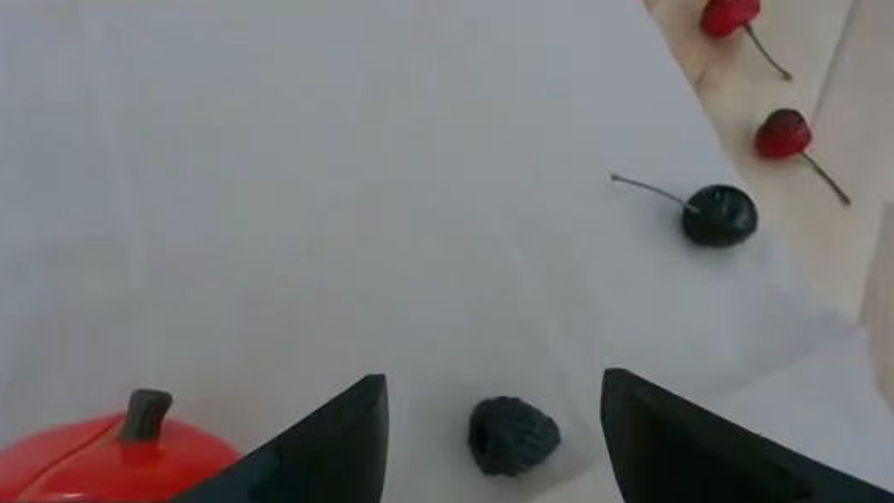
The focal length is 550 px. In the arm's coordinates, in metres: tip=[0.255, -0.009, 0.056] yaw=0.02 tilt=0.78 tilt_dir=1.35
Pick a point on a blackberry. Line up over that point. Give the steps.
Blackberry: at (513, 434)
Spot straight below the gripper: (427, 444)
Gap right in the image ≈ 0.024 m
Gap up in the image ≈ 0.002 m
Image right, in the arm's axes = (cos(yaw), sin(yaw)) = (cos(0.02), sin(0.02)) = (1.000, 0.020)
Image up, in the arm's axes = (-sin(yaw), cos(yaw)) = (-0.020, 1.000)
Move = gap right × image right + gap up × image up = 0.024 × (1.000, 0.020) + 0.002 × (-0.020, 1.000) = (0.024, 0.002) m
Goal = tip + move = (0.255, -0.009) + (0.024, 0.002) = (0.279, -0.007) m
Length of the move = √(0.024² + 0.002²) = 0.024 m
Lined up before the move (within 0.02 m)? 0.024 ≥ 0.02, so no
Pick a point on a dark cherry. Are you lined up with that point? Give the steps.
Dark cherry: at (722, 214)
Spot straight below the gripper: (427, 444)
Gap right in the image ≈ 0.105 m
Gap up in the image ≈ 0.082 m
Image right, in the arm's axes = (cos(yaw), sin(yaw)) = (cos(0.02), sin(0.02)) = (1.000, 0.020)
Image up, in the arm's axes = (-sin(yaw), cos(yaw)) = (-0.020, 1.000)
Move = gap right × image right + gap up × image up = 0.105 × (1.000, 0.020) + 0.082 × (-0.020, 1.000) = (0.103, 0.084) m
Goal = tip + move = (0.255, -0.009) + (0.103, 0.084) = (0.358, 0.075) m
Length of the move = √(0.103² + 0.084²) = 0.133 m
Lined up (within 0.02 m)? 0.133 ≥ 0.02, so no
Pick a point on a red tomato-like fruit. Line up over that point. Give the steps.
Red tomato-like fruit: at (88, 464)
Spot straight below the gripper: (427, 444)
Gap right in the image ≈ -0.080 m
Gap up in the image ≈ -0.012 m
Image right, in the arm's axes = (cos(yaw), sin(yaw)) = (cos(0.02), sin(0.02)) = (1.000, 0.020)
Image up, in the arm's axes = (-sin(yaw), cos(yaw)) = (-0.020, 1.000)
Move = gap right × image right + gap up × image up = -0.080 × (1.000, 0.020) + (-0.012) × (-0.020, 1.000) = (-0.080, -0.014) m
Goal = tip + move = (0.255, -0.009) + (-0.080, -0.014) = (0.175, -0.023) m
Length of the move = √((-0.080)² + (-0.014)²) = 0.081 m
Lined up before the move (within 0.02 m)? 0.081 ≥ 0.02, so no
